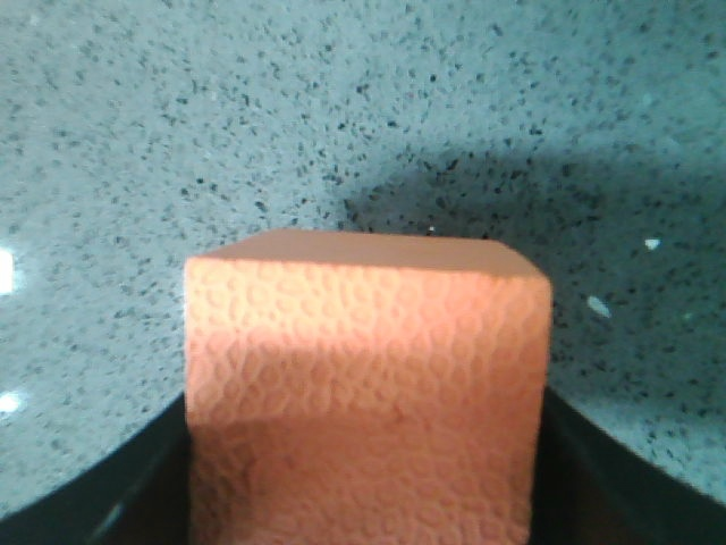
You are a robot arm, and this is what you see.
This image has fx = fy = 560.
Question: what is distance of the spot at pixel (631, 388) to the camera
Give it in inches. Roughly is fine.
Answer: 6 inches

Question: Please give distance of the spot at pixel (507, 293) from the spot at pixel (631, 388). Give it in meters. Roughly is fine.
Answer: 0.10 meters

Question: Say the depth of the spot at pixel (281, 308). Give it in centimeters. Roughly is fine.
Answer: 9 centimeters

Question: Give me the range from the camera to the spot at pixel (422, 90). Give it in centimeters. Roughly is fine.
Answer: 16 centimeters

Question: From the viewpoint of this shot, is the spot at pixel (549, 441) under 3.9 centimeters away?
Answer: nope

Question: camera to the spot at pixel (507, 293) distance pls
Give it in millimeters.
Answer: 87 millimeters

